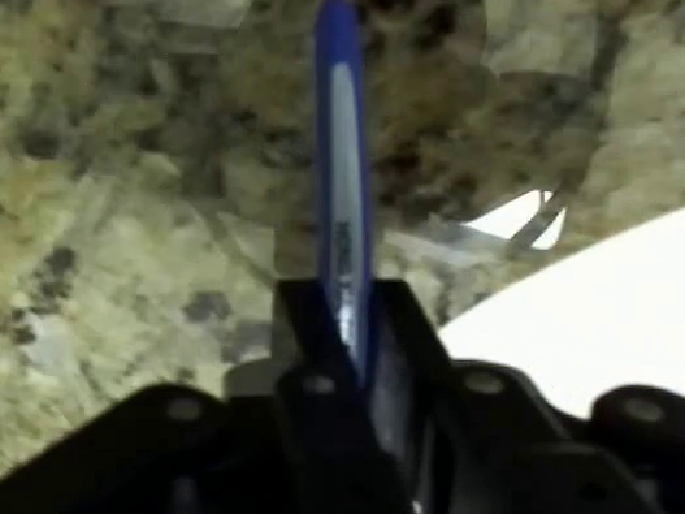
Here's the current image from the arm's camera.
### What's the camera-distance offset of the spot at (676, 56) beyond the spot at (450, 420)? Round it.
2 in

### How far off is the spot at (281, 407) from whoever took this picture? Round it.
5 in

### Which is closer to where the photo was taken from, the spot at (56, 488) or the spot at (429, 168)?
the spot at (56, 488)

